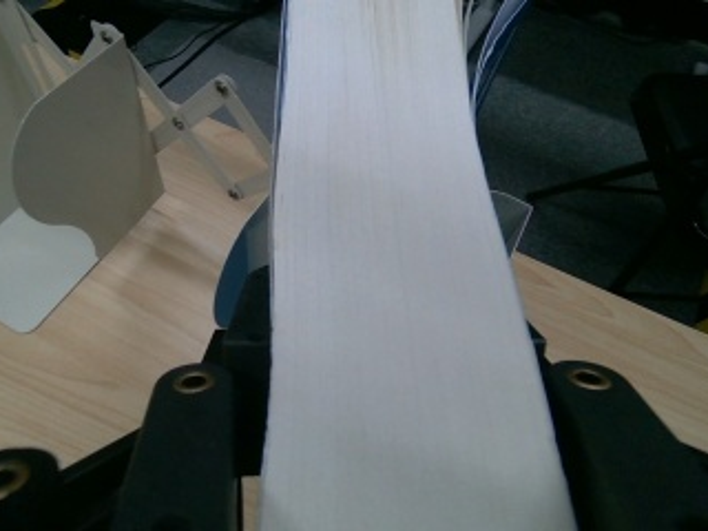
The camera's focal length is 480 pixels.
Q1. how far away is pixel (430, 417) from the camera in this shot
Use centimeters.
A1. About 6.6 cm.

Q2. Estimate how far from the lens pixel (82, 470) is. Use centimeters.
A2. 6.3 cm from the camera.

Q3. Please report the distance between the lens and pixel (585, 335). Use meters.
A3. It's roughly 0.388 m from the lens.

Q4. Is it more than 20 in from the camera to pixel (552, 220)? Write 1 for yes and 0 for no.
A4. 1

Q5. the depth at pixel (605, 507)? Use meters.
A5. Its depth is about 0.055 m.

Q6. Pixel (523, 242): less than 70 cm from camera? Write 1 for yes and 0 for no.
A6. 0

